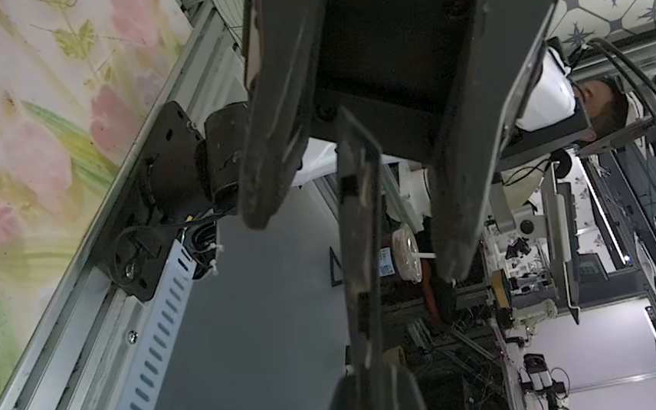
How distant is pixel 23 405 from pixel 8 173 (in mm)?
146

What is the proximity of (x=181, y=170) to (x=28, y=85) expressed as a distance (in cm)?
13.6

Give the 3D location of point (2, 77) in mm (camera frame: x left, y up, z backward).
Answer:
(242, 93, -401)

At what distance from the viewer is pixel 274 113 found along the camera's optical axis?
0.112 m

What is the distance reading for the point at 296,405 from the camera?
70.8 centimetres

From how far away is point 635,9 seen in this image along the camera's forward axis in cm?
67.3

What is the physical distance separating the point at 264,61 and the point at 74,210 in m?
0.377

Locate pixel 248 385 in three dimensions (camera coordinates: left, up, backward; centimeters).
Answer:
(8.3, -17.8, -62.1)

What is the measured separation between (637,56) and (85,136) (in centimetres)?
71.9

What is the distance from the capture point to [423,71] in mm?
167

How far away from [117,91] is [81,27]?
64 mm

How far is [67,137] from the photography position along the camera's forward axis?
0.448m

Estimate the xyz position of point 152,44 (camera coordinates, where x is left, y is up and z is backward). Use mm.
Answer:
(194, 171, -579)

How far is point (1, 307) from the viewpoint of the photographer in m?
0.376

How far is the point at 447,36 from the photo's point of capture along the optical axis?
157mm

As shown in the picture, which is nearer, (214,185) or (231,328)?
(214,185)

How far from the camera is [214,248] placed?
0.605 meters

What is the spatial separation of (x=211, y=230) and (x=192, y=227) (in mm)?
38

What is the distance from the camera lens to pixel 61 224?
0.431m
